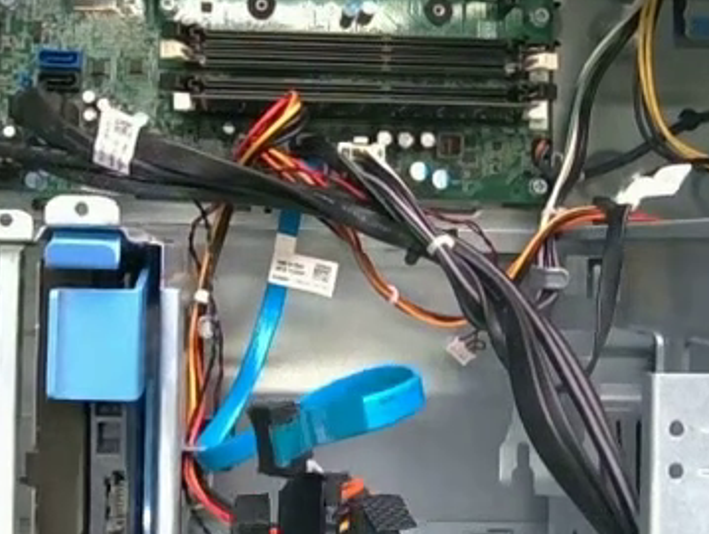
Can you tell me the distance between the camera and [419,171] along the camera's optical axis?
0.324 meters

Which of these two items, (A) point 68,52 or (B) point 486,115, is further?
(B) point 486,115

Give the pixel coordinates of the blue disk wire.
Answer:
[328,410]

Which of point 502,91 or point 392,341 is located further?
point 392,341

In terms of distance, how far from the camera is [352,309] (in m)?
0.346

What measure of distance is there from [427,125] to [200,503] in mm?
174

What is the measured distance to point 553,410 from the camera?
0.768 feet

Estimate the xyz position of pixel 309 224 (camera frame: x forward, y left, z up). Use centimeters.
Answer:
(31.9, 1.9, 1.7)

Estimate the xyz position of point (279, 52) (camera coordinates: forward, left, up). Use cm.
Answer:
(31.4, 3.1, 8.7)

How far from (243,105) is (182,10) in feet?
0.173

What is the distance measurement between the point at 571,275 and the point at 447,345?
65 mm

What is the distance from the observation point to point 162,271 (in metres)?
0.195

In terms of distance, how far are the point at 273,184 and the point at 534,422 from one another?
10.7cm

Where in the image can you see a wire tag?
(307,273)

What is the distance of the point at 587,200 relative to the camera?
35.1 centimetres

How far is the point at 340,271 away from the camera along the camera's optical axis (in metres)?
0.345

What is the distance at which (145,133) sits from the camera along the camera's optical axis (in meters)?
0.242

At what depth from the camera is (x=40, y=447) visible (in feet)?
0.600

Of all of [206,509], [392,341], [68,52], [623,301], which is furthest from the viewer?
[392,341]
